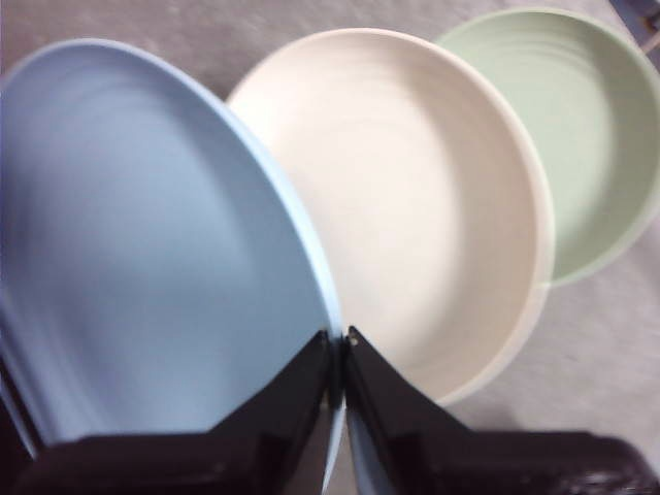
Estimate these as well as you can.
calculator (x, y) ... no calculator in view
pixel of the blue plate ... (144,226)
